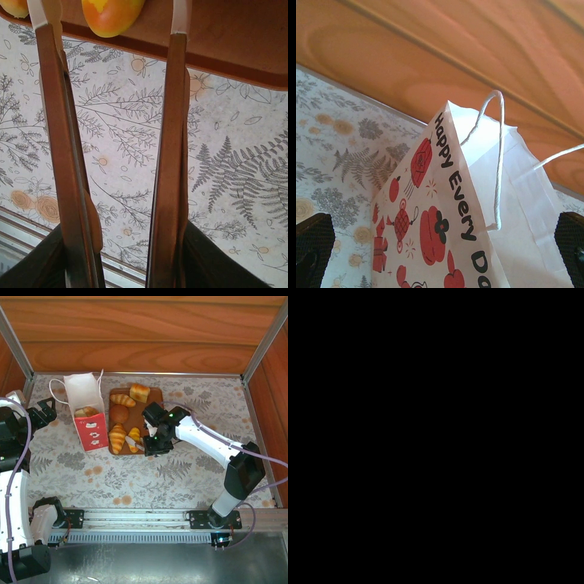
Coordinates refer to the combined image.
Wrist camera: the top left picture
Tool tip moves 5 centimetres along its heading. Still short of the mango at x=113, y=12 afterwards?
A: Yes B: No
A: Yes
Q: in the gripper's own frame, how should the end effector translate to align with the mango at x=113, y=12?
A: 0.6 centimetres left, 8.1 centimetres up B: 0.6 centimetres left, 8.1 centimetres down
A: 0.6 centimetres left, 8.1 centimetres up
